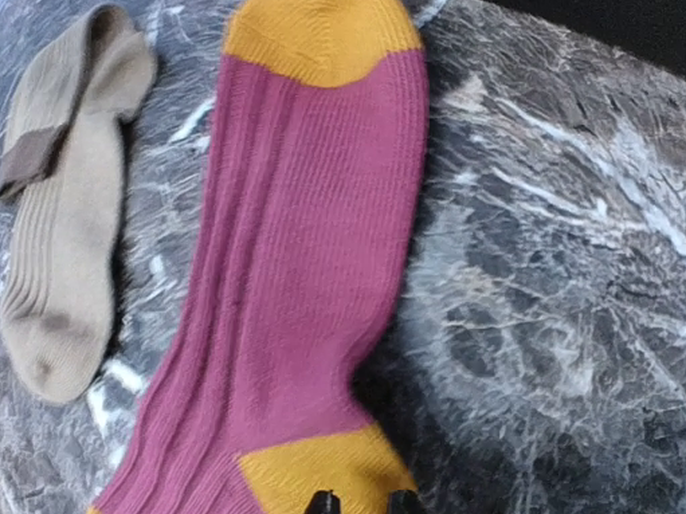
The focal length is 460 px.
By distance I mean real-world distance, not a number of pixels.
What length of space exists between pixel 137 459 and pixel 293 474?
0.058 m

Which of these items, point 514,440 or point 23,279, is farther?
point 23,279

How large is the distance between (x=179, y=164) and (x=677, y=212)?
0.551ft

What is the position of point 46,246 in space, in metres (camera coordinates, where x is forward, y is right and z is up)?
(0.172, -0.129, 0.006)

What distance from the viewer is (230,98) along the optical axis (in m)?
0.145

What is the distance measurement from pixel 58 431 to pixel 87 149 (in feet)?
0.393

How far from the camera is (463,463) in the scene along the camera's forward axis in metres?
0.104

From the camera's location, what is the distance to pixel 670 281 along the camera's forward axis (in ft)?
0.330

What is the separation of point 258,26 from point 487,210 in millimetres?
96

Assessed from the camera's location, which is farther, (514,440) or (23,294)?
(23,294)

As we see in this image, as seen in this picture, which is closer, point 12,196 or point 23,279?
point 23,279

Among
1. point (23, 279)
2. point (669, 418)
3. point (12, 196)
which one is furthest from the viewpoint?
point (12, 196)

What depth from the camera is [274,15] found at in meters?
0.138

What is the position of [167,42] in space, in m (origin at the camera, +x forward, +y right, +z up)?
(0.196, -0.086, 0.104)

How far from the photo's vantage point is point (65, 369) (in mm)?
144

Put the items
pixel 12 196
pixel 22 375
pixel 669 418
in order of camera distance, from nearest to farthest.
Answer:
pixel 669 418, pixel 22 375, pixel 12 196

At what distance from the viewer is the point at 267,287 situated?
127 millimetres

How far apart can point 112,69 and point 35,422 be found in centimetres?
16.1

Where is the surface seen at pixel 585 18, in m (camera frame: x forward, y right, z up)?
(0.122, 0.078, 0.079)

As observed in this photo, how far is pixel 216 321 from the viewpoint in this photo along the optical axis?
12.8 cm

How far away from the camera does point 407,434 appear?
111mm

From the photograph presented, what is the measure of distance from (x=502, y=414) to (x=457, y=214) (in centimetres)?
5.5

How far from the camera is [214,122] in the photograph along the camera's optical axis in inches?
5.74
